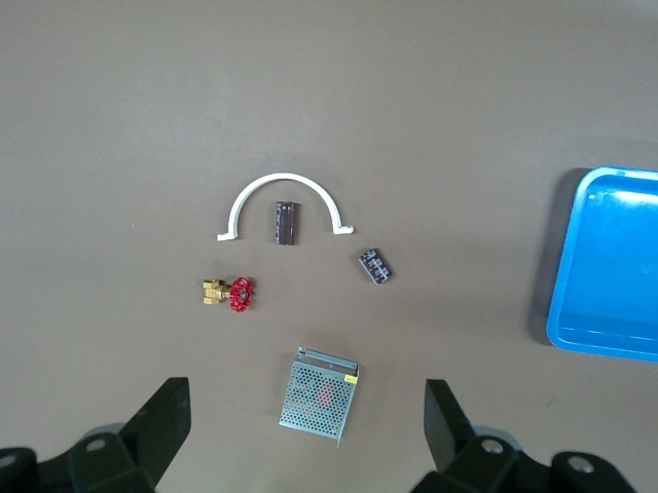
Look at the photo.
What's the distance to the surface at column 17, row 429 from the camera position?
The depth is 68.4 cm.

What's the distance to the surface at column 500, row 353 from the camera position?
The depth is 61.1 cm.

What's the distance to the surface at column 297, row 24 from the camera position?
The depth is 55.3 cm.

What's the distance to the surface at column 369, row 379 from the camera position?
The depth is 63.1 cm.

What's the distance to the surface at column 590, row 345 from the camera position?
The depth is 56.7 cm.

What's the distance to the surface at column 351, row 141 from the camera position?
The depth is 57.5 cm.

